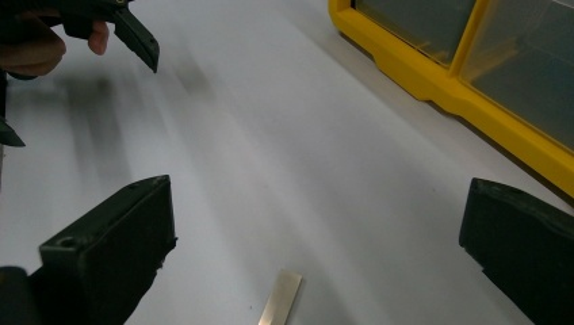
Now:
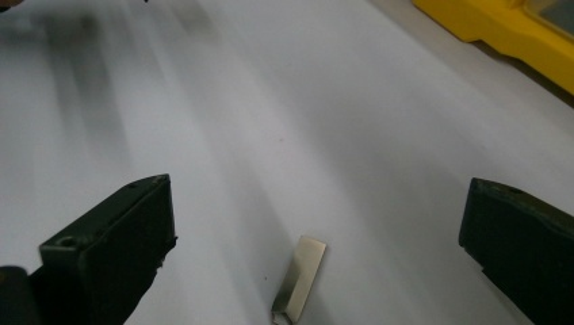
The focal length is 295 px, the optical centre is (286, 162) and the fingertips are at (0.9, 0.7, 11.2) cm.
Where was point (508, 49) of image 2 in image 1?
[451, 108]
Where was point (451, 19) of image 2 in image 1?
[407, 82]
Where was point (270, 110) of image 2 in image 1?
[256, 159]
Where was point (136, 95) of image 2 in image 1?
[142, 147]
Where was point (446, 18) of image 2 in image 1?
[402, 81]
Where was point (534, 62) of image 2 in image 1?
[471, 119]
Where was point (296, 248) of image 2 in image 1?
[276, 279]
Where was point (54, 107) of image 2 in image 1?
[72, 156]
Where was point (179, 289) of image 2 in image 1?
[174, 315]
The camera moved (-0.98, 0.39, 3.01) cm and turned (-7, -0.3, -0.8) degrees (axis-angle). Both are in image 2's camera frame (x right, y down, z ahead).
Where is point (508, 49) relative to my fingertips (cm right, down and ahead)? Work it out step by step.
Same point in image 1: (451, 108)
Lens distortion: small
Without the rotation = (451, 108) rotated by (7, 0.3, 0.8) degrees = (459, 72)
Disparity in x = 459 − 508 = -49 px
Pixels from centre = 459 − 286 = 173 px
Depth = (focal length × move right − pixels from centre × move ahead) ÷ disparity = (295 × (-0.98) − 173 × 3.01) ÷ (-49) = (-289.1 − 520.73) ÷ (-49) = -809.83 ÷ (-49) = 16.5 cm
Right of the camera = (x − centre x) × depth ÷ focal length = (508 − 286) × 16.5 ÷ 295 = 12.4 cm
Down from the camera = (y − centre y) × depth ÷ focal length = (49 − 162) × 16.5 ÷ 295 = -6.3 cm
From the fingertips = (right, down, depth) − fingertips = (12.4, -6.3, 16.5) − (0.9, 0.7, 11.2) = (11.5, -7.0, 5.3) cm
If I closed now, would that point be between the fingertips? no
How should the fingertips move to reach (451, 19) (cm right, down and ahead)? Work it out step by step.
Same point in image 1: (407, 82)
Lens distortion: small
Without the rotation = (407, 82) rotated by (7, 0.3, 0.8) degrees = (415, 43)
Disparity in x = 415 − 451 = -36 px
Pixels from centre = 415 − 286 = 129 px
Depth = (focal length × move right − pixels from centre × move ahead) ÷ disparity = (295 × (-0.98) − 129 × 3.01) ÷ (-36) = (-289.1 − 388.29) ÷ (-36) = -677.39 ÷ (-36) = 18.8 cm
Right of the camera = (x − centre x) × depth ÷ focal length = (451 − 286) × 18.8 ÷ 295 = 10.5 cm
Down from the camera = (y − centre y) × depth ÷ focal length = (19 − 162) × 18.8 ÷ 295 = -9.1 cm
From the fingertips = (right, down, depth) − fingertips = (10.5, -9.1, 18.8) − (0.9, 0.7, 11.2) = (9.6, -9.8, 7.6) cm
If I closed now, would that point be between the fingertips? no
